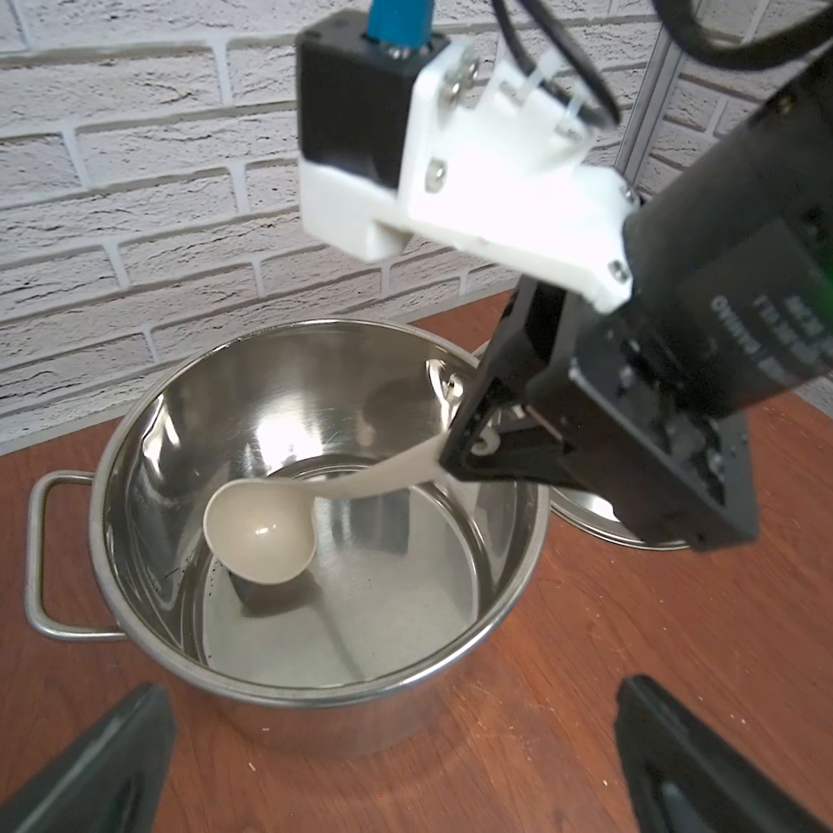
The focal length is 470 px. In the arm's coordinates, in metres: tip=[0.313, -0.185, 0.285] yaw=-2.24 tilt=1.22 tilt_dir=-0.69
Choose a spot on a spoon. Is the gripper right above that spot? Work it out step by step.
Spoon: pixel (257, 513)
Spot straight below the gripper: (370, 829)
Error right in the image ≈ -0.095 m
Error up in the image ≈ 0.172 m
Image right, in the arm's axes = (cos(yaw), sin(yaw)) = (cos(-2.24), sin(-2.24)) = (-0.620, -0.784)
Image up, in the arm's axes = (-sin(yaw), cos(yaw)) = (0.784, -0.620)
Move = error right × image right + error up × image up = -0.095 × (-0.620, -0.784) + 0.172 × (0.784, -0.620) = (0.194, -0.032) m
New position = tip + move = (0.313, -0.185) + (0.194, -0.032) = (0.507, -0.217) m
Distance to move = √(0.194² + (-0.032)²) = 0.197 m
Lined up (within 0.02 m)? 0.197 ≥ 0.02, so no
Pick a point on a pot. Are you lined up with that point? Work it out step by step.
Pot: pixel (321, 657)
Spot straight below the gripper: (370, 829)
Error right in the image ≈ -0.041 m
Error up in the image ≈ 0.096 m
Image right, in the arm's axes = (cos(yaw), sin(yaw)) = (cos(-2.24), sin(-2.24)) = (-0.620, -0.784)
Image up, in the arm's axes = (-sin(yaw), cos(yaw)) = (0.784, -0.620)
Move = error right × image right + error up × image up = -0.041 × (-0.620, -0.784) + 0.096 × (0.784, -0.620) = (0.101, -0.027) m
New position = tip + move = (0.313, -0.185) + (0.101, -0.027) = (0.414, -0.212) m
Distance to move = √(0.101² + (-0.027)²) = 0.105 m
Lined up (within 0.02 m)? 0.105 ≥ 0.02, so no
